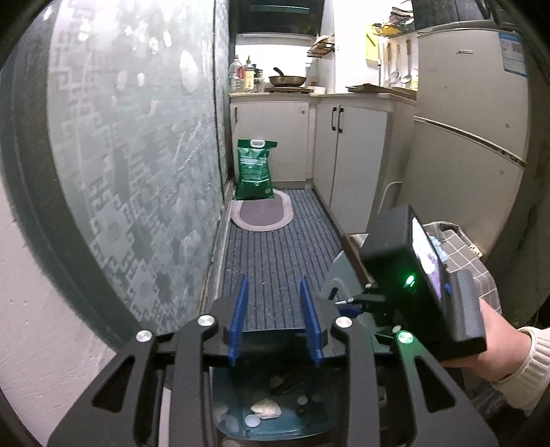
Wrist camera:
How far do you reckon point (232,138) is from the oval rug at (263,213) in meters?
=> 0.575
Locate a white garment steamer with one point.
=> Not in the image.
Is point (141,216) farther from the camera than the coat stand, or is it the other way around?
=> Coat stand not visible.
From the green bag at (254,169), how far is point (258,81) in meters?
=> 0.679
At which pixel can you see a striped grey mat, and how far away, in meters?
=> (275,254), 0.990 m
